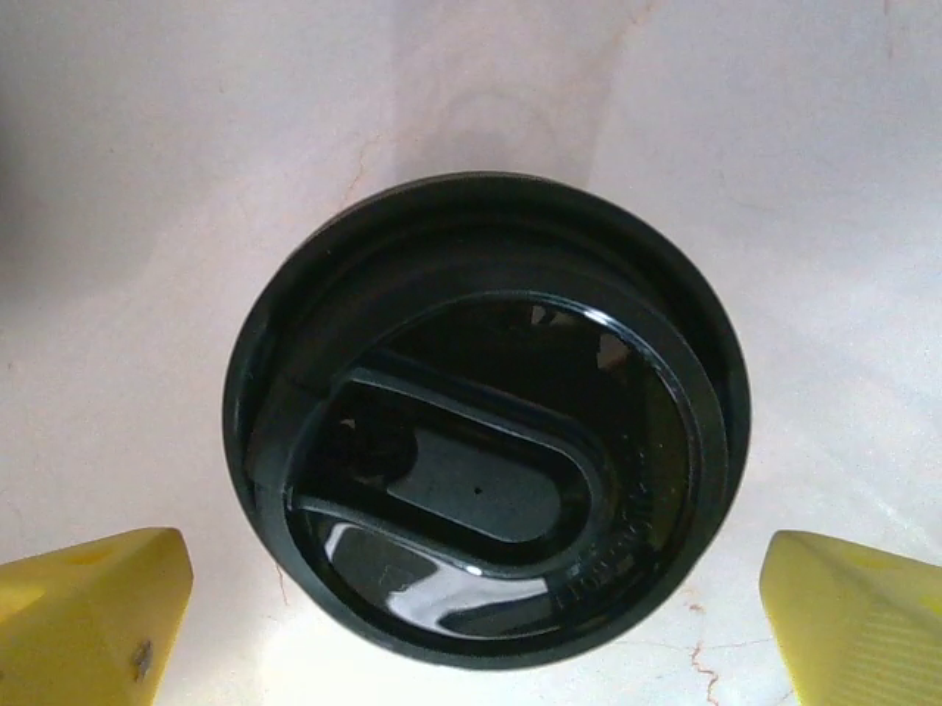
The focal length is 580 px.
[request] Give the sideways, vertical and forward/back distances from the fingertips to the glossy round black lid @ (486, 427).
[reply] Right by 0.1 centimeters / up by 2.0 centimeters / forward by 0.9 centimeters
